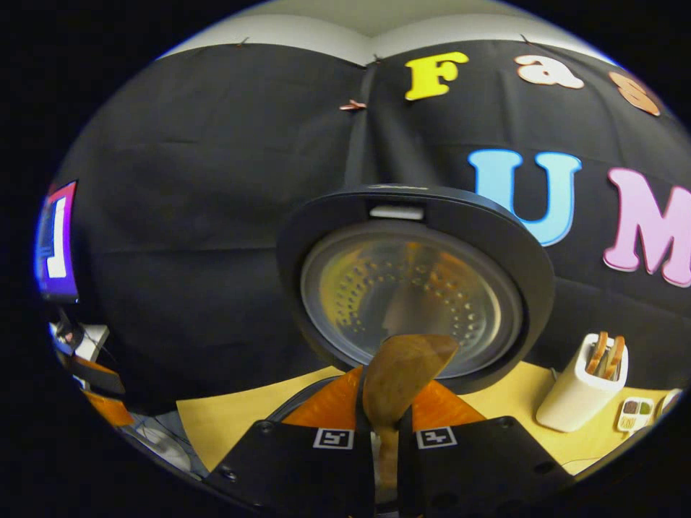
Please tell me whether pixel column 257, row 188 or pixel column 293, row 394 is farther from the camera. pixel column 257, row 188
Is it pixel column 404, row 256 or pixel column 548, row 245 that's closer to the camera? pixel column 404, row 256
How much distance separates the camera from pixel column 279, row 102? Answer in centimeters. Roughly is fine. ~81 centimeters
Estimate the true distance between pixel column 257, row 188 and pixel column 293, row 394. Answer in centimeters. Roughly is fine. ~84 centimeters
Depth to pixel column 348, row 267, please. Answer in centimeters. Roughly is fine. ~20 centimeters
